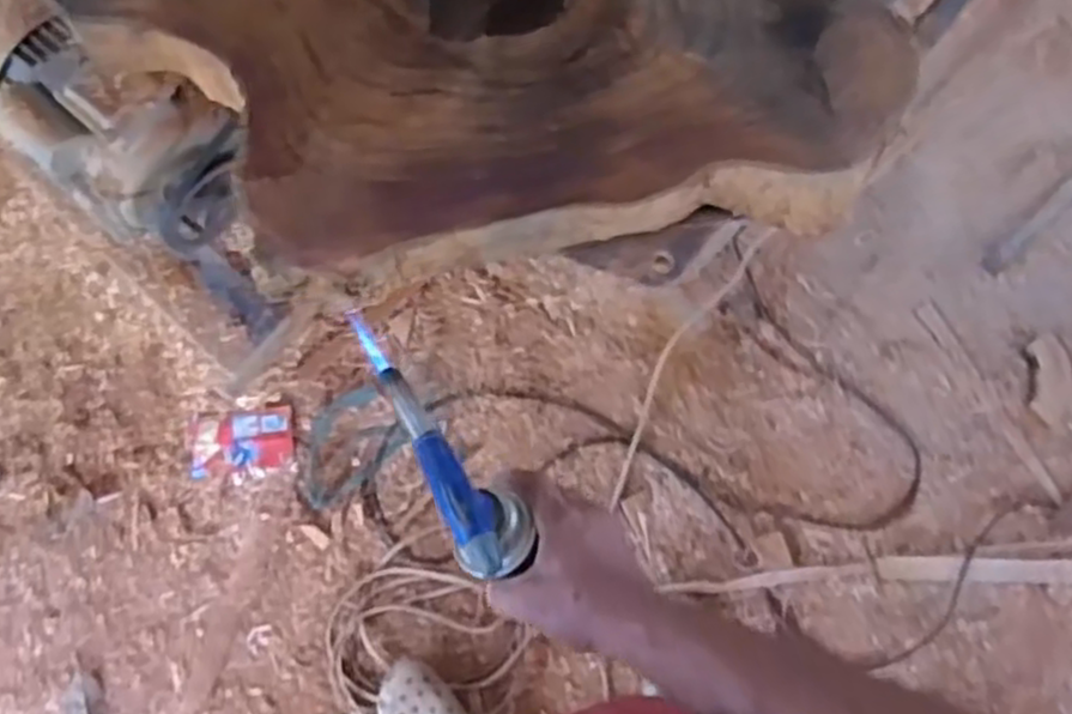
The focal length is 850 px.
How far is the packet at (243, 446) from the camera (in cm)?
144.6
